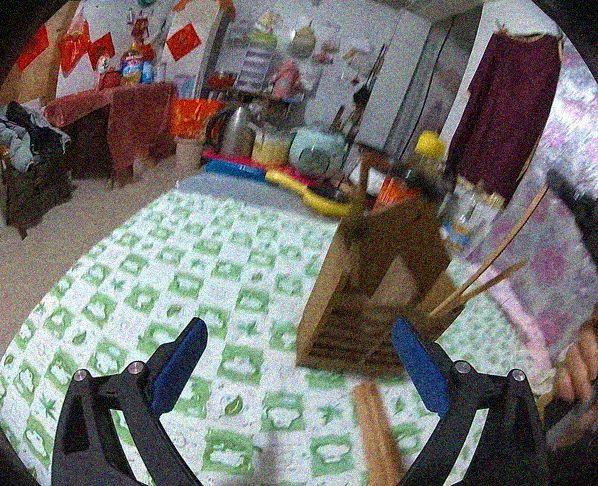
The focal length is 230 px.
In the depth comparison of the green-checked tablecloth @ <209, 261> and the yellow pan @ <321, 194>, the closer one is the green-checked tablecloth.
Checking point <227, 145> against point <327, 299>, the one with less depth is point <327, 299>.
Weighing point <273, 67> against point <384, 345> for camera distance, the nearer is point <384, 345>.
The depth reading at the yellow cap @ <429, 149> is 0.20 meters.
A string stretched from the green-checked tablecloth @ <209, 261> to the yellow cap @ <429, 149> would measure 0.33 meters.
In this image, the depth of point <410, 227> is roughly 0.21 meters.
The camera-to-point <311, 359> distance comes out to 0.23 meters.
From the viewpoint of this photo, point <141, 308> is 0.22 meters away.
